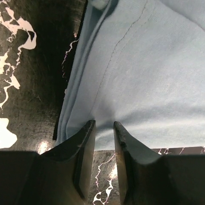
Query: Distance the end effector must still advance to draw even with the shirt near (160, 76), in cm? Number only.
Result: 4
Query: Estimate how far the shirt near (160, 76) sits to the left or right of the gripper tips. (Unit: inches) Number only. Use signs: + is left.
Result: -2
